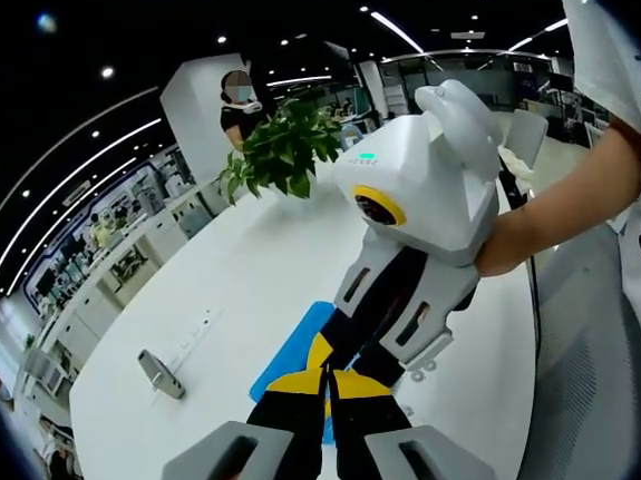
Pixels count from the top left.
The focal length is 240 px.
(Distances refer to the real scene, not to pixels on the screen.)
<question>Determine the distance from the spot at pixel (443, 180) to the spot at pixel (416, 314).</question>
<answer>Roughly 7.1 cm</answer>
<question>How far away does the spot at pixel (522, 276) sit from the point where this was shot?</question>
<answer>Roughly 26.9 cm</answer>
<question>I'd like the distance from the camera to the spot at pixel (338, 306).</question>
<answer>Roughly 15.0 cm</answer>
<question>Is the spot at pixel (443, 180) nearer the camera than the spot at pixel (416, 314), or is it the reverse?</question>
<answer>The spot at pixel (443, 180)</answer>
